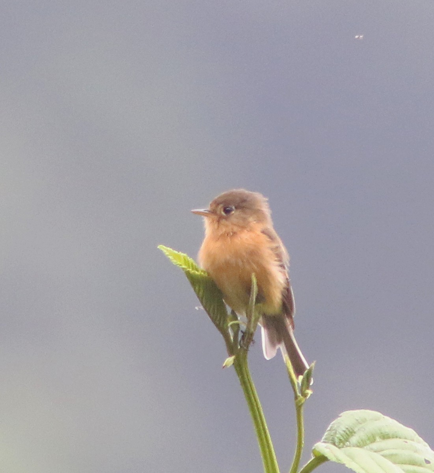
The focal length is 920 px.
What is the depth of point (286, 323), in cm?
49.7
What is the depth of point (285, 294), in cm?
48.3
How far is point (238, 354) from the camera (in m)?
0.312
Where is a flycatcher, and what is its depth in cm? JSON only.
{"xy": [245, 257], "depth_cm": 46.1}
